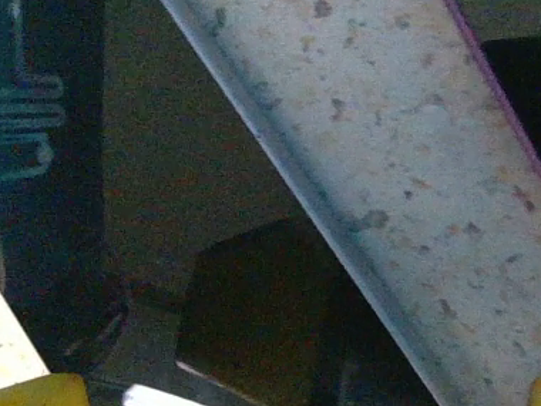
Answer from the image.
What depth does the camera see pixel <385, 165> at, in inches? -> 3.8 in
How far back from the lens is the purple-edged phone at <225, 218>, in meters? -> 0.100 m
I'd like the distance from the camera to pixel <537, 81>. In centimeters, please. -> 7.9 cm
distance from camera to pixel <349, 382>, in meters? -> 0.095 m
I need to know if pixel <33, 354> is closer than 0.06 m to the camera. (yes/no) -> no
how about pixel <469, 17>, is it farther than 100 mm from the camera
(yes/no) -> no
